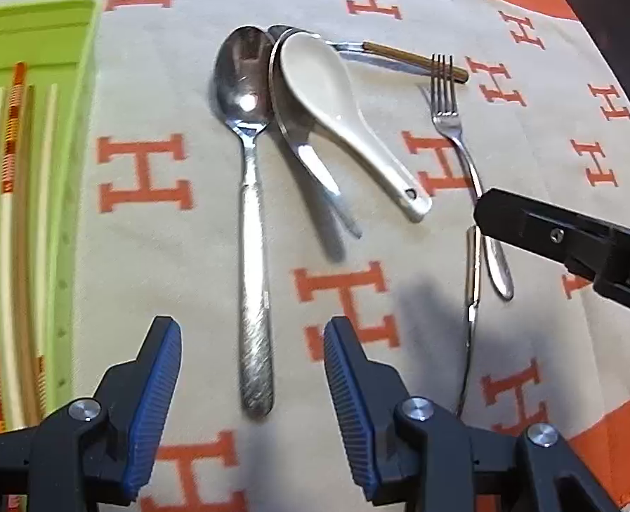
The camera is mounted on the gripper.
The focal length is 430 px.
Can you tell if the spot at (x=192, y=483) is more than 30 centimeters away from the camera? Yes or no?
No
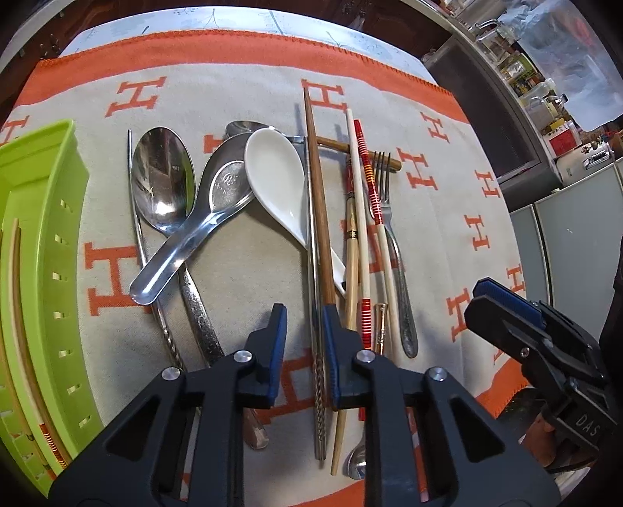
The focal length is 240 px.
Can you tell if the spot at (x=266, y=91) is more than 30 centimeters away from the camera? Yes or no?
No
